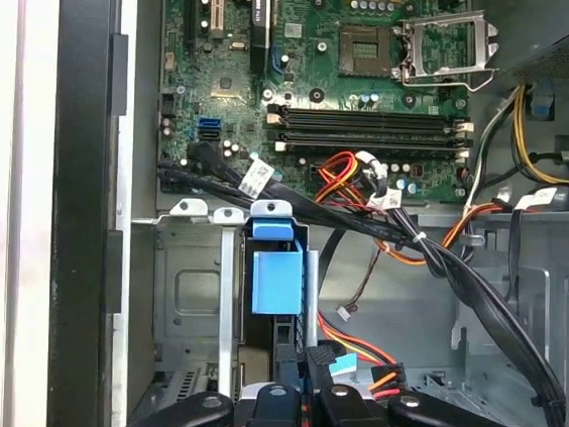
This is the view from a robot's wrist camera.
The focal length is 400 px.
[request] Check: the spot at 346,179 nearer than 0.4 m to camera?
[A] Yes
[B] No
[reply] [A]
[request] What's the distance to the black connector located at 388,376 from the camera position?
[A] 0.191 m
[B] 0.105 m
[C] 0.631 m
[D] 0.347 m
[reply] [A]
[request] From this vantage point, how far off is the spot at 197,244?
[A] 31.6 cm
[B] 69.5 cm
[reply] [A]
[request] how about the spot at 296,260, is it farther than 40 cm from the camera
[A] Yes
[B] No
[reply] [B]
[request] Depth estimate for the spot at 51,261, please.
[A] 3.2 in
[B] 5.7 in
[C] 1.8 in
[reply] [B]
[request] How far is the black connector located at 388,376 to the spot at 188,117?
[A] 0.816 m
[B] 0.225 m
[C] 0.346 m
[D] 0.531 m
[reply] [B]
